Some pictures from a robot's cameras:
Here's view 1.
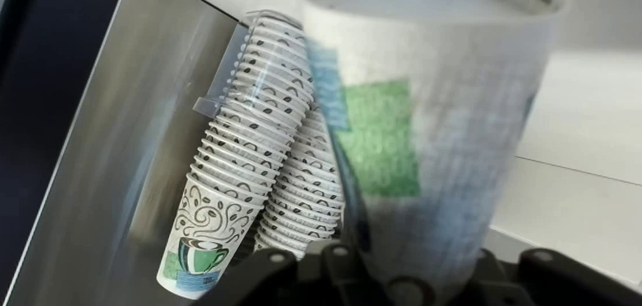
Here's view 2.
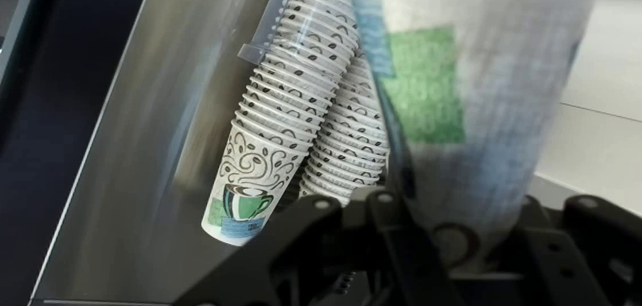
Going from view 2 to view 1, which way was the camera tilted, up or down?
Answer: up
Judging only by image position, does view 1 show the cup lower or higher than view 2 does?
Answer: lower
